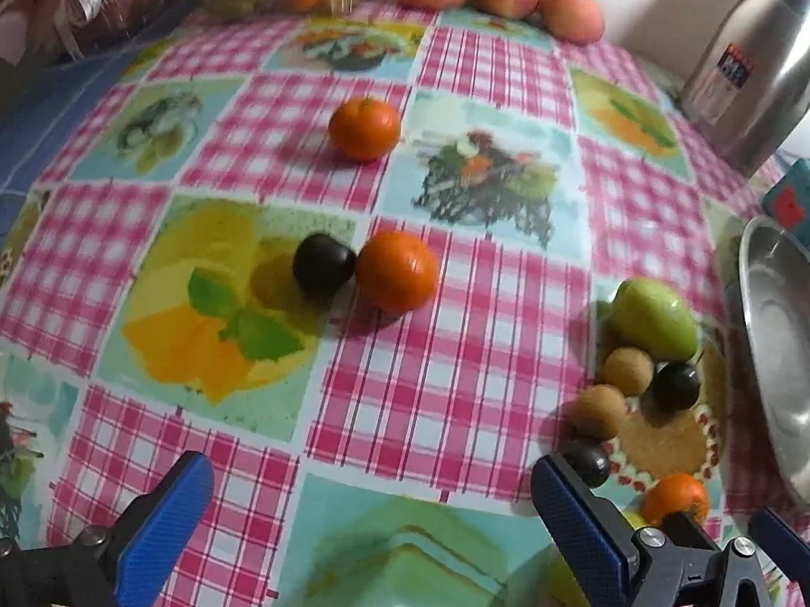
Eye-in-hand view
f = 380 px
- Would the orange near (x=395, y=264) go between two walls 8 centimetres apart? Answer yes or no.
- Yes
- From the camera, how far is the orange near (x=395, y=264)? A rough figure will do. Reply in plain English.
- It's roughly 15 centimetres from the lens.
